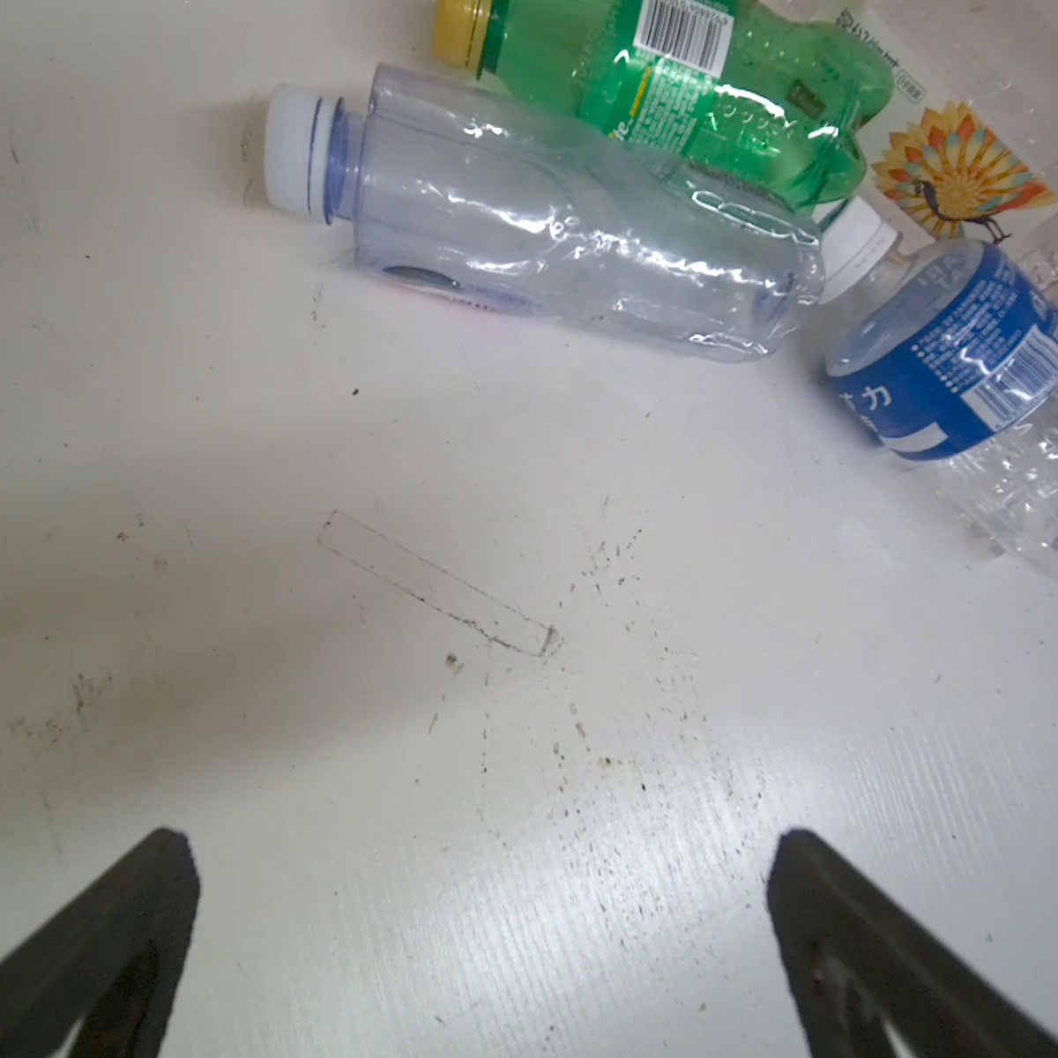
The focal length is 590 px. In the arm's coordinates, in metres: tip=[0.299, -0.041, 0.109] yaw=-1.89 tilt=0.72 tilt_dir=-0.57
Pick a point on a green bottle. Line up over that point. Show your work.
Green bottle: pixel (693, 102)
Spot straight below the gripper: (413, 773)
Offset right in the image ≈ 0.081 m
Offset up in the image ≈ 0.200 m
Image right, in the arm's axes = (cos(yaw), sin(yaw)) = (cos(-1.89), sin(-1.89)) = (-0.314, -0.949)
Image up, in the arm's axes = (-sin(yaw), cos(yaw)) = (0.949, -0.314)
Move = offset right × image right + offset up × image up = 0.081 × (-0.314, -0.949) + 0.200 × (0.949, -0.314) = (0.164, -0.140) m
Goal = tip + move = (0.299, -0.041) + (0.164, -0.140) = (0.463, -0.181) m
Distance to move = √(0.164² + (-0.140)²) = 0.216 m
Lined up to begin with (within 0.02 m)? 0.216 ≥ 0.02, so no
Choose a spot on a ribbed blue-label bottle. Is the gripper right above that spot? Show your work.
Ribbed blue-label bottle: pixel (960, 386)
Spot straight below the gripper: (413, 773)
Offset right in the image ≈ 0.177 m
Offset up in the image ≈ 0.117 m
Image right, in the arm's axes = (cos(yaw), sin(yaw)) = (cos(-1.89), sin(-1.89)) = (-0.314, -0.949)
Image up, in the arm's axes = (-sin(yaw), cos(yaw)) = (0.949, -0.314)
Move = offset right × image right + offset up × image up = 0.177 × (-0.314, -0.949) + 0.117 × (0.949, -0.314) = (0.055, -0.205) m
Goal = tip + move = (0.299, -0.041) + (0.055, -0.205) = (0.354, -0.246) m
Distance to move = √(0.055² + (-0.205)²) = 0.212 m
Lined up (within 0.02 m)? 0.212 ≥ 0.02, so no
